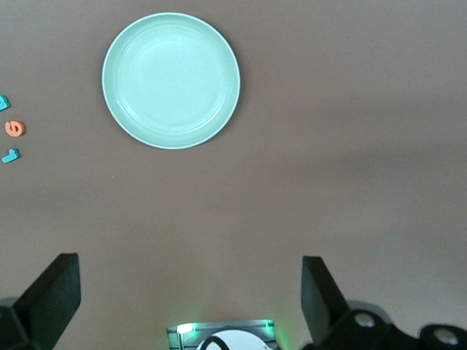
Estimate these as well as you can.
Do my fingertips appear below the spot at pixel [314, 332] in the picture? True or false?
False.
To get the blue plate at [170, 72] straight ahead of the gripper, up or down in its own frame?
Up.
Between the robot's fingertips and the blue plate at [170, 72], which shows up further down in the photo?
The robot's fingertips.
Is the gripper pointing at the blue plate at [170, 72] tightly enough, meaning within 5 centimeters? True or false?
False.
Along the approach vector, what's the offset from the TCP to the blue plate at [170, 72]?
41.0 centimeters.
